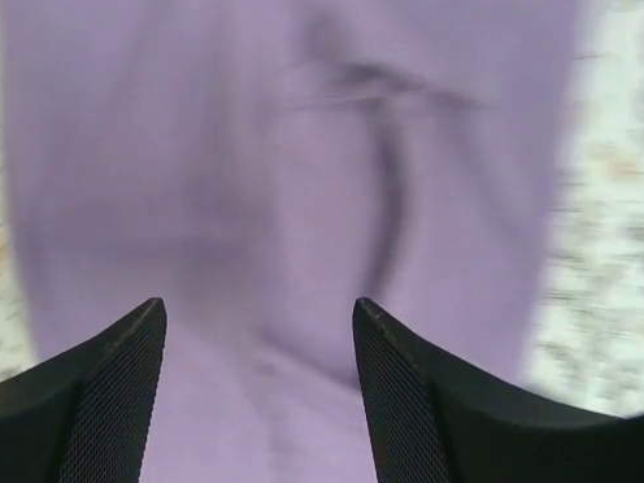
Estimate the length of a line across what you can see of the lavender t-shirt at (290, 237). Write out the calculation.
Actual span ≈ 24.6 cm
Edge pixels: (13, 237), (544, 237)
Span in the image = 544 - 13 = 531 px
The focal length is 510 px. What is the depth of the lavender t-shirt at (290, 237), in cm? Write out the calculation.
Depth = focal length · actual span / span in the image = 510 · 24.6 / 531 = 23.6 cm
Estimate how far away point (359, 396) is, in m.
0.261
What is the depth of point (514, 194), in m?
0.238
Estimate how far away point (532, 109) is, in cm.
22.7
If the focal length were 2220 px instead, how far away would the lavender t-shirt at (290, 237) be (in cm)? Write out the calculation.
Depth = focal length · actual span / span in the image = 2220 · 24.6 / 531 = 102.8 cm
